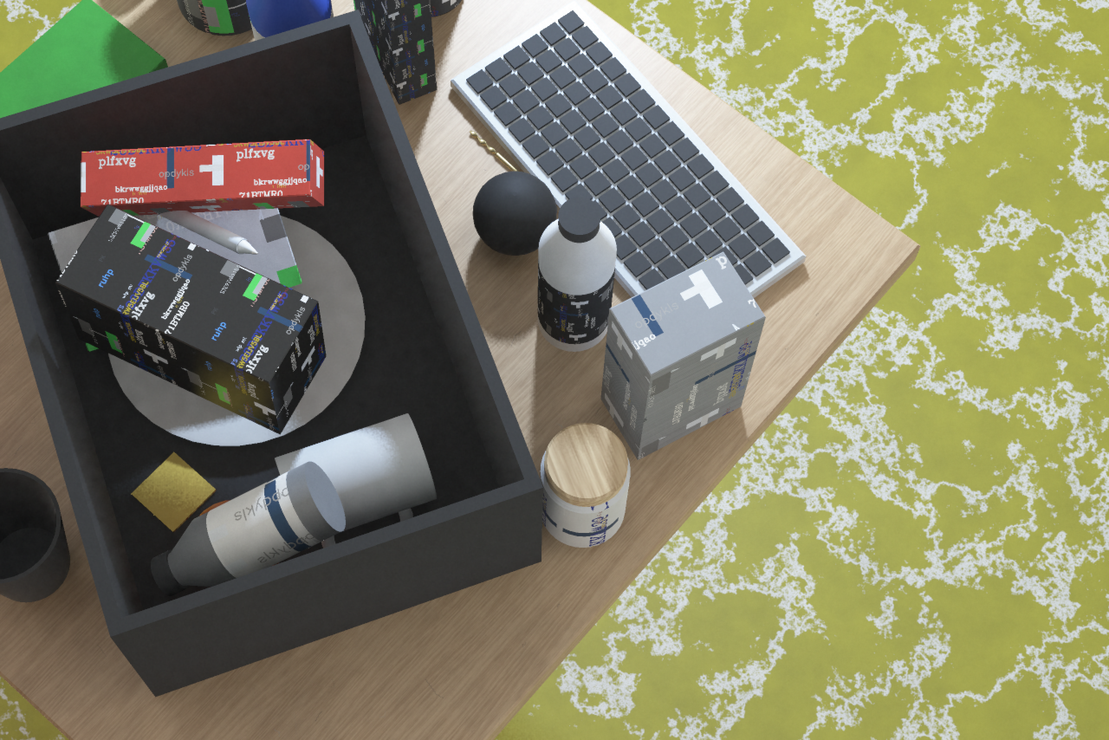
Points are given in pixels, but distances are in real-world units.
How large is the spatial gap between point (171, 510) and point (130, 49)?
399 mm

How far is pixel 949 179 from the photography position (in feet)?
8.249

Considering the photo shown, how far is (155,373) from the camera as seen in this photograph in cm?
143.0

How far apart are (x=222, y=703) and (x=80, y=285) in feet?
1.060

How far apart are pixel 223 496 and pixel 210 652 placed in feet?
0.485

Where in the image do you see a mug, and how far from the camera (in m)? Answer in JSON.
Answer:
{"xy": [372, 470], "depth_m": 1.418}

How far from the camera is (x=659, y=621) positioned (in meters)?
2.287

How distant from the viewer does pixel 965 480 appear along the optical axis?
235.9 cm

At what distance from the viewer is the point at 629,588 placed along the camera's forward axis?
2302 millimetres

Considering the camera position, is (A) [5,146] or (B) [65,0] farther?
(B) [65,0]

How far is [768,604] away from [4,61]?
1205mm

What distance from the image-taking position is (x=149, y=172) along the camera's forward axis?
142.1 centimetres

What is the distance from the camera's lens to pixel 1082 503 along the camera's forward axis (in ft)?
7.710

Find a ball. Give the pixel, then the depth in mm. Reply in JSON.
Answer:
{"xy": [514, 212], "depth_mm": 1525}

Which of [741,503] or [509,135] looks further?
[741,503]

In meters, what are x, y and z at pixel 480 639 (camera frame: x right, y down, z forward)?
(-0.055, 0.200, 1.460)

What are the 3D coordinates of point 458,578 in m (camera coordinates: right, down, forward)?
(-0.070, 0.153, 1.446)

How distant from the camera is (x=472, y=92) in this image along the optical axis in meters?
1.622
